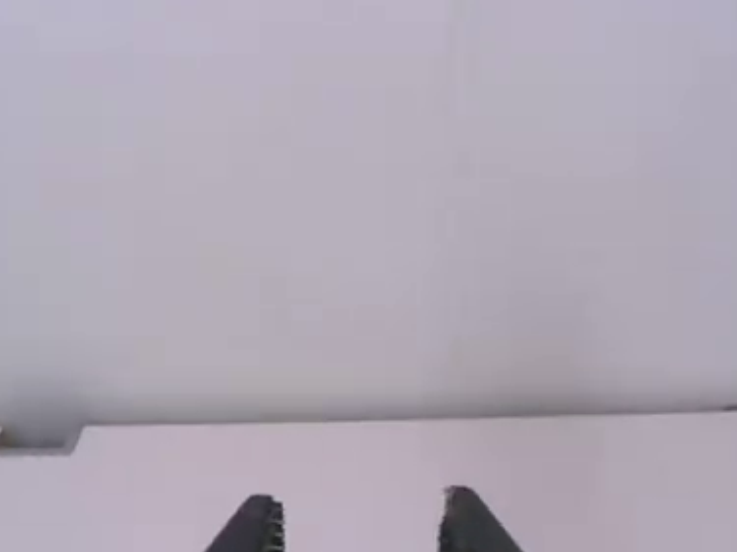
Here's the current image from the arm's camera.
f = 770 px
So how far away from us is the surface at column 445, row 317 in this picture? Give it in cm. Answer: Approximately 59.5 cm.
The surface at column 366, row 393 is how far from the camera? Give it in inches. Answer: About 24.9 in from the camera.
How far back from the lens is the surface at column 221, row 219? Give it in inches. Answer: 21.6 in, roughly.
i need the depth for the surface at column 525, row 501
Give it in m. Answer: The camera is 0.558 m from the surface at column 525, row 501.
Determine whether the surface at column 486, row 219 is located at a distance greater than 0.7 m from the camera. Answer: No
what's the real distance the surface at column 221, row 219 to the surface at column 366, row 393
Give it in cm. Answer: I get 19.1 cm.
